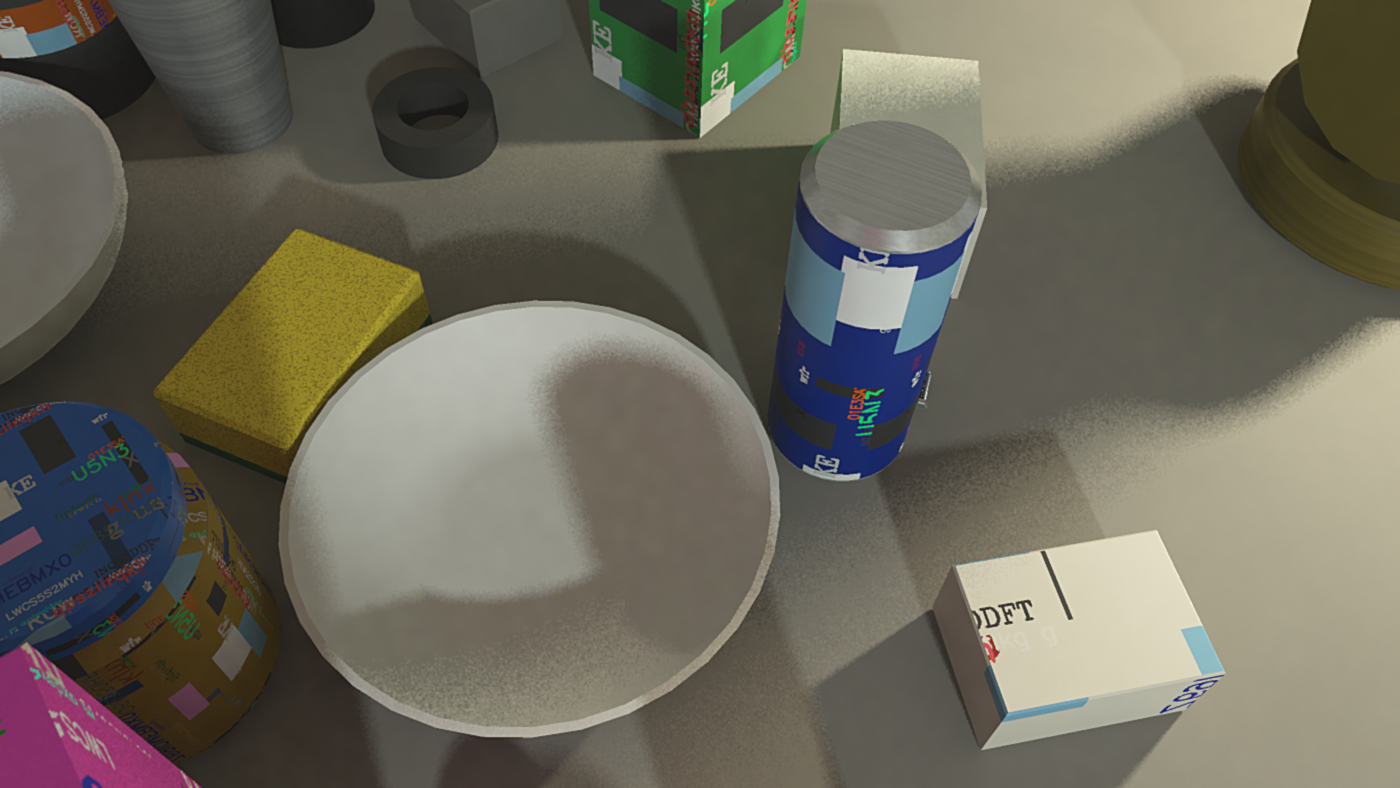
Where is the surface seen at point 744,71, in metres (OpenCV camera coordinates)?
(0.021, -0.150, 0.521)

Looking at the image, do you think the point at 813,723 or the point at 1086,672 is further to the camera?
the point at 813,723

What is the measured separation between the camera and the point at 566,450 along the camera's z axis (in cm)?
41.9

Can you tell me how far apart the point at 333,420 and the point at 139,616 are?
0.109 meters

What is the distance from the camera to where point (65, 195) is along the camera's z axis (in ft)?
1.551

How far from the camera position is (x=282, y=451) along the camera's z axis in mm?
387

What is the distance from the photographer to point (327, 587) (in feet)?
1.189

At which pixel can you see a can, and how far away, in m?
(866, 292), 0.326 m

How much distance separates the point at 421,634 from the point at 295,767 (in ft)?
0.181

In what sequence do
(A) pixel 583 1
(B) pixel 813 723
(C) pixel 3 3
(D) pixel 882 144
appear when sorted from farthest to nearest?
(A) pixel 583 1 → (C) pixel 3 3 → (B) pixel 813 723 → (D) pixel 882 144

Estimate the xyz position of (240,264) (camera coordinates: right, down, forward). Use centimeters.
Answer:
(-19.4, -5.5, 47.2)

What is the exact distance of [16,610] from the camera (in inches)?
10.88

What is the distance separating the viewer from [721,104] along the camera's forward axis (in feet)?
1.709

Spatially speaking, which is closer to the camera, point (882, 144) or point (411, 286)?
point (882, 144)

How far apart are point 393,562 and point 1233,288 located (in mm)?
362

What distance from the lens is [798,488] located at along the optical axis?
0.416m

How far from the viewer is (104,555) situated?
28.6 cm

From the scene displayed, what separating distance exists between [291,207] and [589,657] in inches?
9.96
